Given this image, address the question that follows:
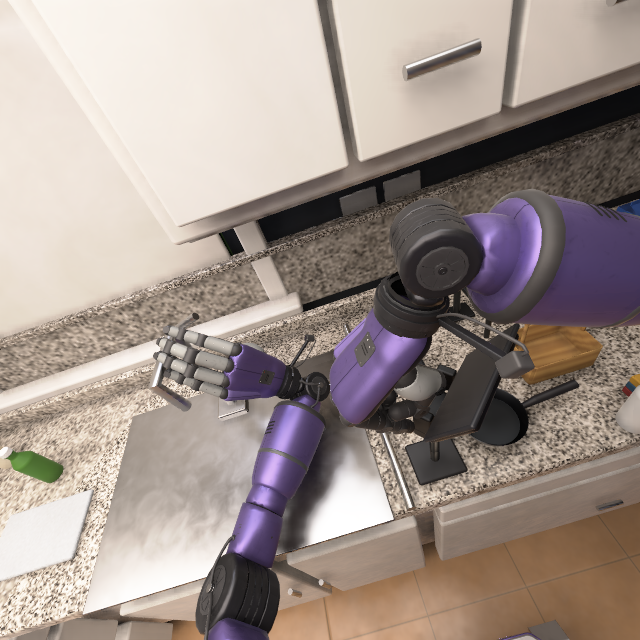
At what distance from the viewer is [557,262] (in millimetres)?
289

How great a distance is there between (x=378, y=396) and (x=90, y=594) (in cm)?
93.6

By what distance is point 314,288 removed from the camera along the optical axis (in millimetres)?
1326

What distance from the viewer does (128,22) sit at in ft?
1.484

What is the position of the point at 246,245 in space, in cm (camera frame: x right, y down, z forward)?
(-25.6, -26.0, 113.0)

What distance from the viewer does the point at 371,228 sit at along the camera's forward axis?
119.1cm

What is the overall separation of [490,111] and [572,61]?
155 millimetres

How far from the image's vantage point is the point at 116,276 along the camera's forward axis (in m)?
1.136

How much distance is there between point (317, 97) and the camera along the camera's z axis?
554mm

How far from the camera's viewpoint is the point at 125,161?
2.057 feet

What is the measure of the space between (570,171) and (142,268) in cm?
158.5

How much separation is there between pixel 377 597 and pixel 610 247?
1.615 metres

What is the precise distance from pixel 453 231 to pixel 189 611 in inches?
51.88

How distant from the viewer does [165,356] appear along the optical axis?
70.0cm

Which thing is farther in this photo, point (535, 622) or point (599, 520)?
point (599, 520)

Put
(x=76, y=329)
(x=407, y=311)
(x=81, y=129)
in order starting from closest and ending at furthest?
(x=407, y=311), (x=81, y=129), (x=76, y=329)

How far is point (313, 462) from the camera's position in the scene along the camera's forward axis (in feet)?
2.873

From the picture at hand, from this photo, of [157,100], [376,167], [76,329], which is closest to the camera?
[157,100]

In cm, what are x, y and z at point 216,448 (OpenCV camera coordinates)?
(-31.3, 38.9, 98.2)

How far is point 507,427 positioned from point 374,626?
1.099 m

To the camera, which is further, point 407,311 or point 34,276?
point 34,276

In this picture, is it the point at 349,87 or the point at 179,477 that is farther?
the point at 179,477

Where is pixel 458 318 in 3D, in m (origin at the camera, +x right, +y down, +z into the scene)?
(0.457, -0.005, 1.071)
